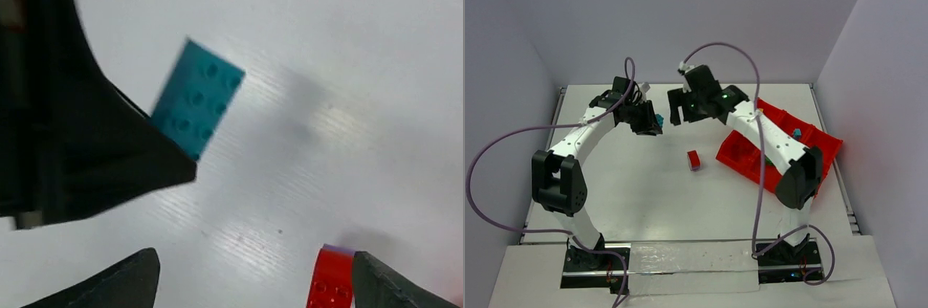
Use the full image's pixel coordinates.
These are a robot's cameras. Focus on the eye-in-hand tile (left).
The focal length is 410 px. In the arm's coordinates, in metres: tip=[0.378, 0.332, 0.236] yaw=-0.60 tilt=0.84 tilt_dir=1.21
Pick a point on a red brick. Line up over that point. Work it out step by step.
Red brick: pixel (329, 291)
Spot straight below the gripper: (329, 213)
Offset right in the image ≈ 0.009 m
Offset up in the image ≈ -0.049 m
Image right, in the arm's axes = (cos(yaw), sin(yaw)) = (cos(-0.60), sin(-0.60)) = (0.825, -0.565)
Image up, in the arm's axes = (-sin(yaw), cos(yaw)) = (0.565, 0.825)
Move = offset right × image right + offset up × image up = 0.009 × (0.825, -0.565) + (-0.049) × (0.565, 0.825) = (-0.020, -0.046) m
New position = tip + move = (0.378, 0.332) + (-0.020, -0.046) = (0.358, 0.286) m
Length of the move = √((-0.020)² + (-0.046)²) = 0.050 m
Already lined up (within 0.02 m)? 0.050 ≥ 0.02, so no
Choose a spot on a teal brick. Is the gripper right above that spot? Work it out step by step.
Teal brick: pixel (197, 97)
Spot straight below the gripper: (329, 213)
Offset right in the image ≈ -0.046 m
Offset up in the image ≈ 0.070 m
Image right, in the arm's axes = (cos(yaw), sin(yaw)) = (cos(-0.60), sin(-0.60)) = (0.825, -0.565)
Image up, in the arm's axes = (-sin(yaw), cos(yaw)) = (0.565, 0.825)
Move = offset right × image right + offset up × image up = -0.046 × (0.825, -0.565) + 0.070 × (0.565, 0.825) = (0.002, 0.084) m
New position = tip + move = (0.378, 0.332) + (0.002, 0.084) = (0.380, 0.416) m
Length of the move = √(0.002² + 0.084²) = 0.084 m
Lined up (within 0.02 m)? 0.084 ≥ 0.02, so no
